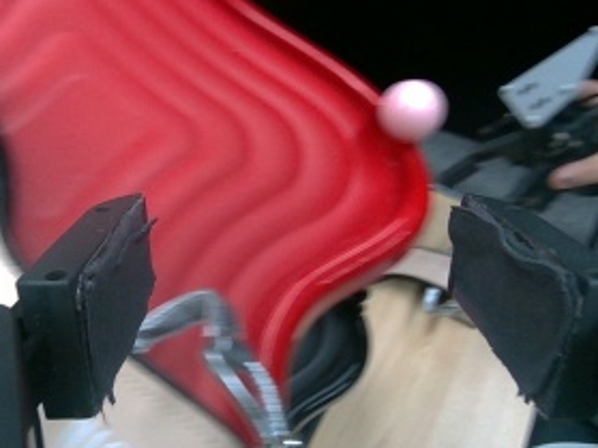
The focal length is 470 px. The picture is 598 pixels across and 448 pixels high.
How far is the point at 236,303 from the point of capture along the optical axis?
0.194 metres

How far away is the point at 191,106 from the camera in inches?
8.71

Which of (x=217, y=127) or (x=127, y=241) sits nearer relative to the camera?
(x=127, y=241)

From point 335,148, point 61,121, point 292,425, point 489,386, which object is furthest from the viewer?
point 489,386

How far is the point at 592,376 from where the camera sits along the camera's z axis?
0.251 feet

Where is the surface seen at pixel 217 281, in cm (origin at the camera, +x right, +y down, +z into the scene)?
(-3.5, 2.4, 19.4)

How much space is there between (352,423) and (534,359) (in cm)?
43.2

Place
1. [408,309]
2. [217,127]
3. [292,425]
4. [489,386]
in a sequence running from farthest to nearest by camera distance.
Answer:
1. [408,309]
2. [489,386]
3. [292,425]
4. [217,127]

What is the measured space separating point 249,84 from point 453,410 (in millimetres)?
404

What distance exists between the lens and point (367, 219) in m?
0.233

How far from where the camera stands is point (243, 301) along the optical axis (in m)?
0.195

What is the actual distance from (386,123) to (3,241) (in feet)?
0.586

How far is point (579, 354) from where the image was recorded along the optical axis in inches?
2.95

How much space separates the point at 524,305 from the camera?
84 millimetres

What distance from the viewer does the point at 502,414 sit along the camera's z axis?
486 millimetres

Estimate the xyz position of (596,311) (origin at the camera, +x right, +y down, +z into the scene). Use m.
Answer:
(0.045, 0.013, 0.072)

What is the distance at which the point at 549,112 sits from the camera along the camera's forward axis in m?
0.397

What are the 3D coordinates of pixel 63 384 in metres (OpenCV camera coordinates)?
(-0.038, 0.026, 0.071)

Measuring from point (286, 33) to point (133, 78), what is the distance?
9.1 centimetres

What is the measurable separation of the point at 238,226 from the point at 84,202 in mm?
65

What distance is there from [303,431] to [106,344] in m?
0.430

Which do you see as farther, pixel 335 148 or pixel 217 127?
pixel 335 148

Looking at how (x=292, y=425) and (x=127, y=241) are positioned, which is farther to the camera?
(x=292, y=425)
